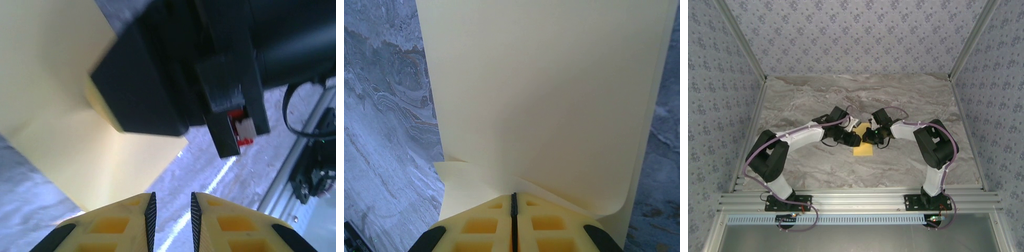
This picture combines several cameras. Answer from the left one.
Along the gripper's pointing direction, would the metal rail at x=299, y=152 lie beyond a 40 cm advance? no
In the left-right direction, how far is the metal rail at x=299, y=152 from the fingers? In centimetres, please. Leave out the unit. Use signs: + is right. +21.0
